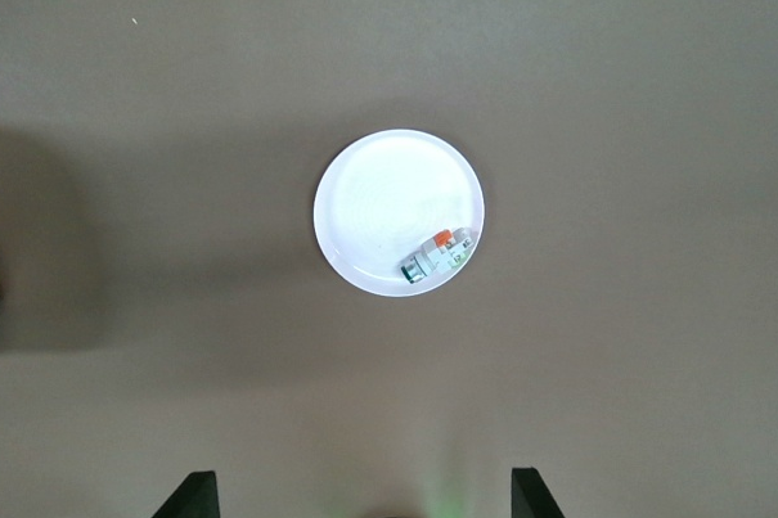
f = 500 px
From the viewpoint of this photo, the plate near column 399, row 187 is 53.7 centimetres away.
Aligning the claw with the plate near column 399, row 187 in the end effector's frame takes 1.6 centimetres to the right and 13.5 centimetres up.
